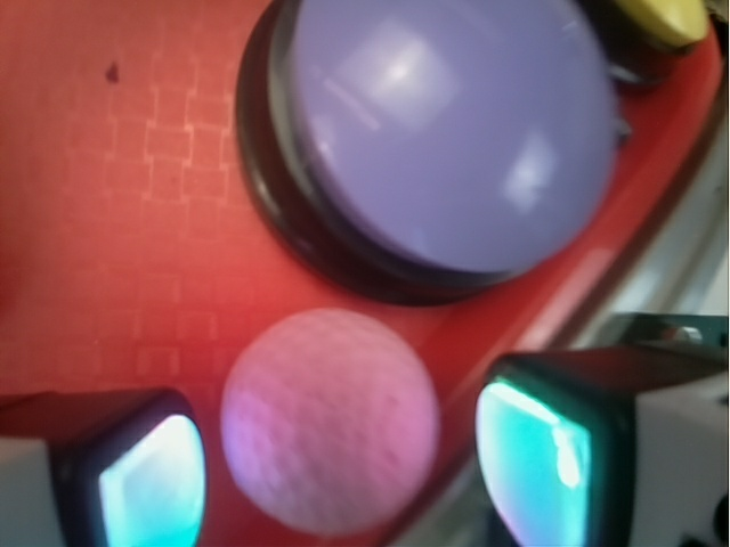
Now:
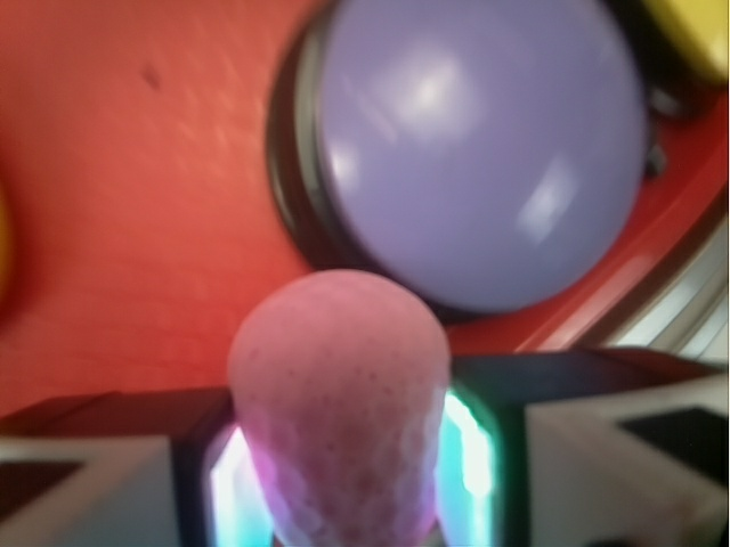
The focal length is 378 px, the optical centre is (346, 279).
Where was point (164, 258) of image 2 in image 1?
[136, 261]
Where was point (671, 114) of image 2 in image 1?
[632, 84]
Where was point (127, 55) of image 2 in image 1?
[84, 51]
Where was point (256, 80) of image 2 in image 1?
[222, 70]
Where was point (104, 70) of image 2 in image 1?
[60, 68]
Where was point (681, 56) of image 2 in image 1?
[636, 27]
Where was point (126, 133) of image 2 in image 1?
[86, 132]
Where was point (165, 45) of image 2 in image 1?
[125, 39]
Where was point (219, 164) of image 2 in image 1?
[189, 158]
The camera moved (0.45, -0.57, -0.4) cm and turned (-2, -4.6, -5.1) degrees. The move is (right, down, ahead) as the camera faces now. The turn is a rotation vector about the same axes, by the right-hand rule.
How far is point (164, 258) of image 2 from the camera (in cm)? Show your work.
Same point in image 1: (136, 261)
Lens distortion: small
Corrected for the turn = (136, 261) rotated by (2, 4.6, 5.1) degrees = (176, 232)
Shift in y = 232 - 258 = -26 px
Pixels from centre = 232 - 279 = -47 px
Depth = (focal length * move down - pixels from centre * move ahead) / shift = (378 * (-0.57) - (-47) * (-0.4)) / (-26) = (-215.46 - 18.8) / (-26) = -234.26 / (-26) = 9.0 cm
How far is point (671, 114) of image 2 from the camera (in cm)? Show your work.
Same point in image 1: (632, 84)
Lens distortion: too large to triangulate
Depth by eye ≈ 10.6 cm
